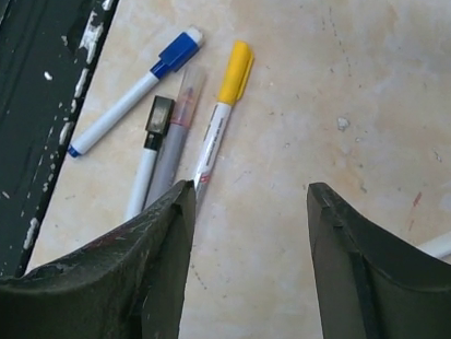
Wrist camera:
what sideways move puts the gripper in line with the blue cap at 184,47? left 4.6 cm
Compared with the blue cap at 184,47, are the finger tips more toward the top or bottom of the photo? bottom
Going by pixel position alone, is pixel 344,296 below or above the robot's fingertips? below
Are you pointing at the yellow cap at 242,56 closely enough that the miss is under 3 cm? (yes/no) no
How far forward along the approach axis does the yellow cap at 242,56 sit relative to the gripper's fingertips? 13.2 cm
